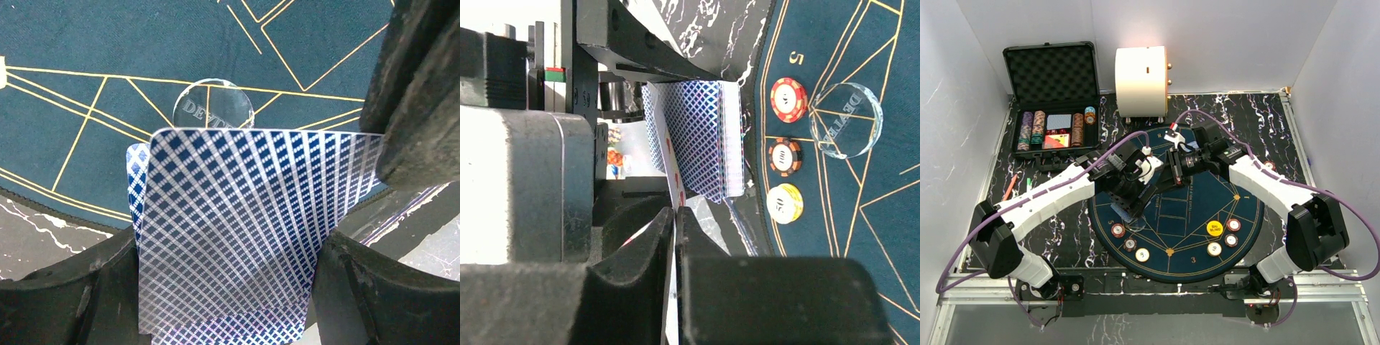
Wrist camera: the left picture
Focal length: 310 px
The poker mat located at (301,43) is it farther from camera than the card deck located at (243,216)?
yes
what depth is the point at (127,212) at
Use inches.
about 11.0 in
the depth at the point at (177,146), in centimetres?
about 8.3 cm
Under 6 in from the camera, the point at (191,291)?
yes
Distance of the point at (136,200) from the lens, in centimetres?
about 9.5 cm
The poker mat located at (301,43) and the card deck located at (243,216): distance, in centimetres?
about 17.9 cm
